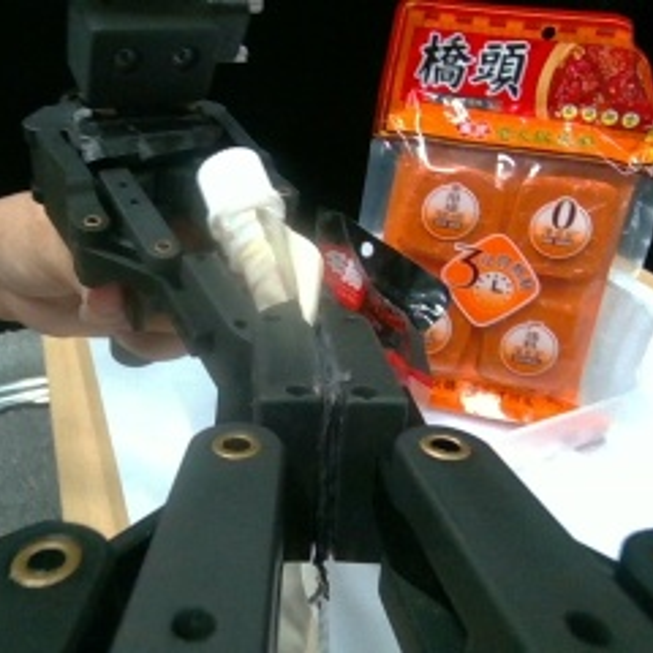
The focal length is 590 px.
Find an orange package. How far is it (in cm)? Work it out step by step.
Position in the image: (515, 232)
Opposite edges: (365, 187), (650, 232)
Apparent span = sqrt((650 - 365)**2 + (232 - 187)**2) = 289 px
Real span ~ 17.9 cm
Depth = focal length * real span / apparent span = 590 * 17.9 / 289 = 36.5 cm
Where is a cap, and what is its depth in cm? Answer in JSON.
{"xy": [238, 186], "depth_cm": 16.7}
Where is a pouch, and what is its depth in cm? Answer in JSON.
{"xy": [365, 287], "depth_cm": 32.2}
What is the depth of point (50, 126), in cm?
19.4
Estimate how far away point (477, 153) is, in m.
0.379
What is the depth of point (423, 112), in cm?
38.8
